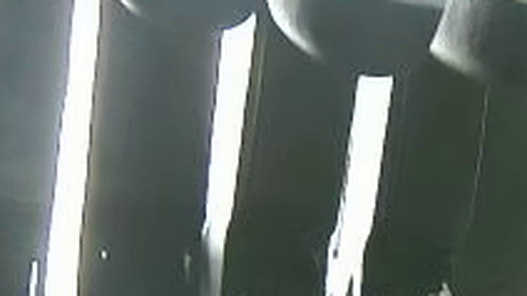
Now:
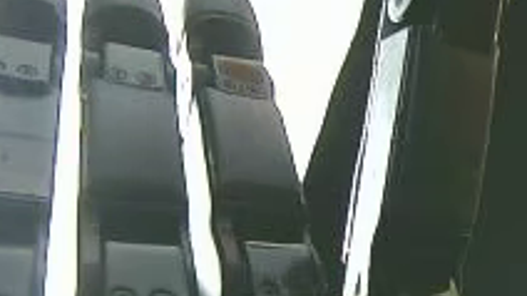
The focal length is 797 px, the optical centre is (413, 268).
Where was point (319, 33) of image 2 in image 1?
out of view
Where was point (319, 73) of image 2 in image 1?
out of view
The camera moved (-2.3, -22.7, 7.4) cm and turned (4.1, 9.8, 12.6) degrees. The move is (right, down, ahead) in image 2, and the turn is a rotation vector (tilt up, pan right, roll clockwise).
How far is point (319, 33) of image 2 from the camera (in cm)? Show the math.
Same point in image 1: out of view, so can't triangulate
Estimated depth ≈ 49.2 cm
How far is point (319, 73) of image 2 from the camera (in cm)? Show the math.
Same point in image 1: out of view, so can't triangulate
Estimated depth ≈ 51.3 cm
